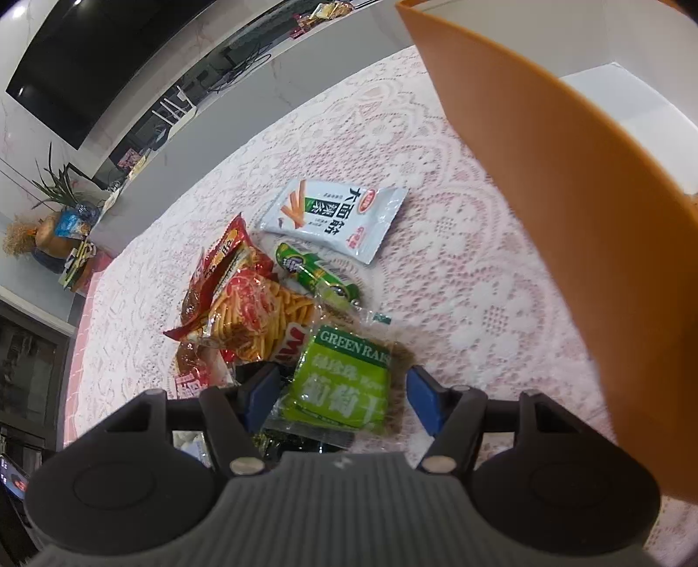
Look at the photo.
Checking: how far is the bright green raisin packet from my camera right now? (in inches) 5.8 inches
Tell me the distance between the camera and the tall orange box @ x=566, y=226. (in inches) 4.1 inches
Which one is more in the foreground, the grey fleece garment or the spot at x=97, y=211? Not found
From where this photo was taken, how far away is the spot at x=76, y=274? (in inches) 58.9 inches
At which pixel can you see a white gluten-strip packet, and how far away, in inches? x=336, y=218, 9.4 inches
